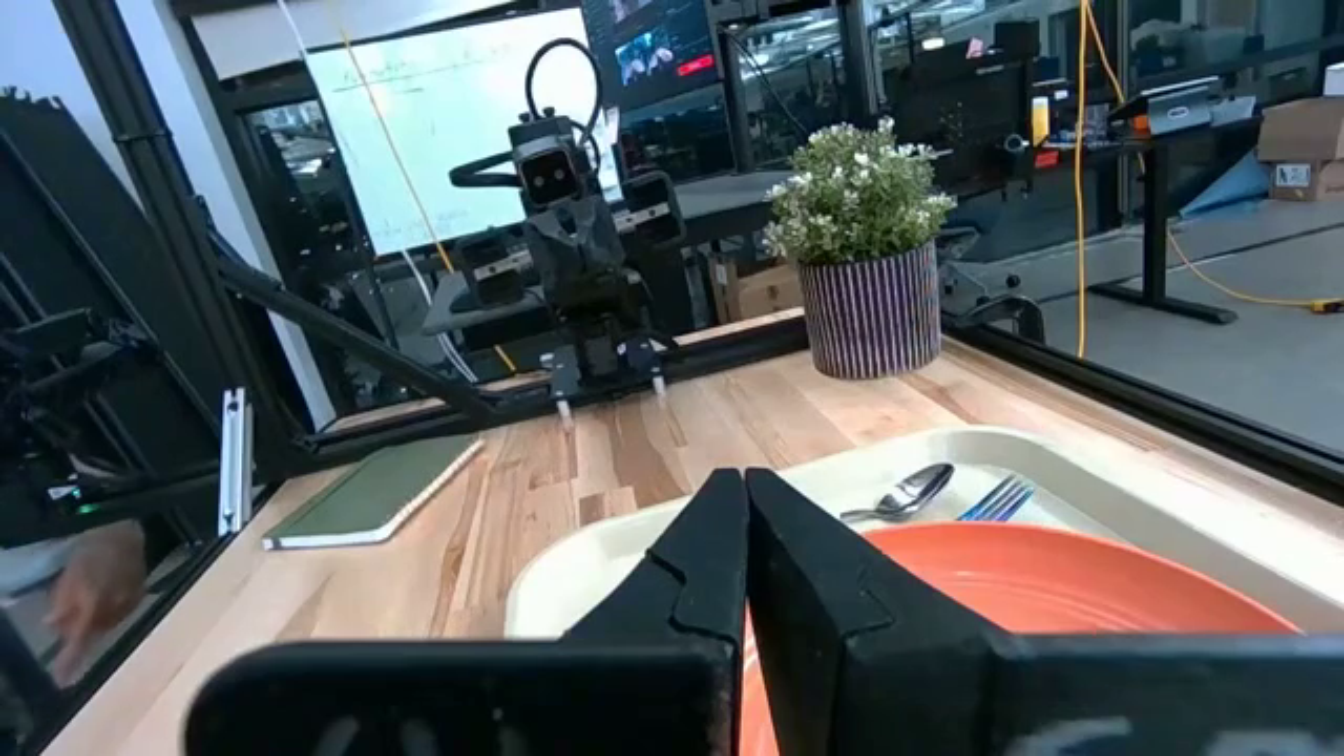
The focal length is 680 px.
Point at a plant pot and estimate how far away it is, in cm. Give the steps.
Pixel: (870, 301)
Endpoints: (806, 327), (937, 303)
Size in pixels = √((937 - 806)² + (327 - 303)²) = 133 px
True size ≈ 13.2 cm
Distance from the camera = focal length × true size / size in pixels = 680 × 13.2 / 133 = 67.5 cm
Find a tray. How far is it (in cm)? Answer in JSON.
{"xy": [1118, 500], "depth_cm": 39.4}
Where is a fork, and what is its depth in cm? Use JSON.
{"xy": [1019, 490], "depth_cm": 44.8}
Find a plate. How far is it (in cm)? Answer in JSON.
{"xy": [1046, 580], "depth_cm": 36.0}
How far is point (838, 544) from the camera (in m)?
0.077
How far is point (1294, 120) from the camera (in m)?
4.698
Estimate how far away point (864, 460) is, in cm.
50.1
